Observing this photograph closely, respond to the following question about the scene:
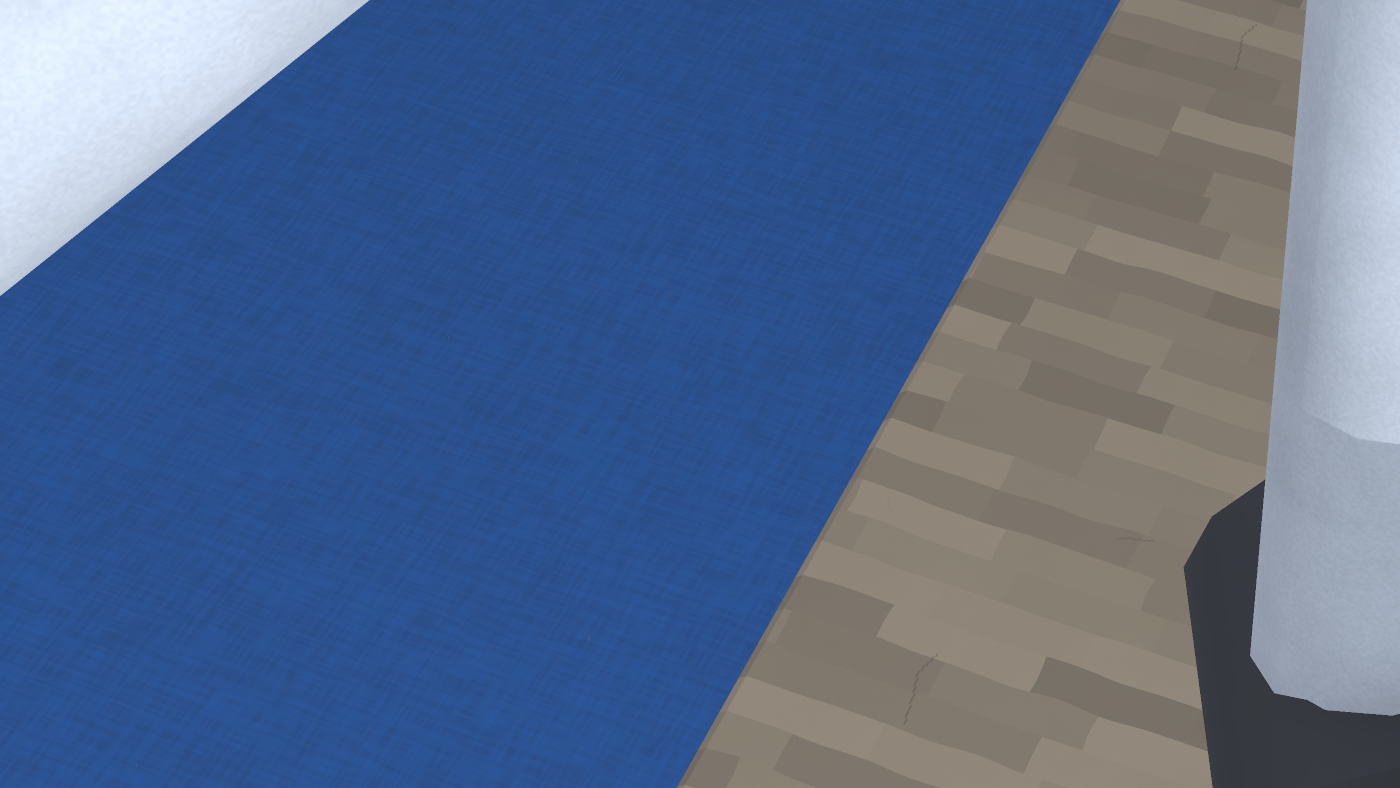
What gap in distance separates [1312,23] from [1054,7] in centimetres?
196.5

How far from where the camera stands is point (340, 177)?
2212 mm

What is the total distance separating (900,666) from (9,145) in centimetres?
41.7

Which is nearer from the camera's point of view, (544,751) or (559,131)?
(544,751)

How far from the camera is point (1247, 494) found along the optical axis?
552 mm

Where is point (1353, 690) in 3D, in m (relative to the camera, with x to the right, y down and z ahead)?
(0.109, 0.050, 0.503)

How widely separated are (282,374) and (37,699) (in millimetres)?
313

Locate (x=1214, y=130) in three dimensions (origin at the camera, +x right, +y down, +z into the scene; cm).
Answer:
(14.3, -7.3, 83.6)

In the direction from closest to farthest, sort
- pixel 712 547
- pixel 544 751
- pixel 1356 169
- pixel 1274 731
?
pixel 1356 169
pixel 1274 731
pixel 544 751
pixel 712 547

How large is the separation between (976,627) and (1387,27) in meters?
0.32

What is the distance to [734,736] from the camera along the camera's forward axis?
683 mm

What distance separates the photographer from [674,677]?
1.88 metres

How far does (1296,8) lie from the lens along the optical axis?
2.871 feet

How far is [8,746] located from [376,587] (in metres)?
0.25

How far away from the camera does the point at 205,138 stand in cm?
224.1

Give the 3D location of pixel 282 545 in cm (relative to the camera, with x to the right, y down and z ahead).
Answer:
(-27.1, 9.8, 195.7)

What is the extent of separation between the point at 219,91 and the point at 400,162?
6.298ft

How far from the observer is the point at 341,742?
1844 mm

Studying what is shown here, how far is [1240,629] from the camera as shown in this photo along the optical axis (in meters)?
0.54

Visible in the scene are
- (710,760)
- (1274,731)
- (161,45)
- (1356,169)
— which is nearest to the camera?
(161,45)

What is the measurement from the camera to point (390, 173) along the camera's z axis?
2.22 metres

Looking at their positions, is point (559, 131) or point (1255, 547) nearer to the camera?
point (1255, 547)
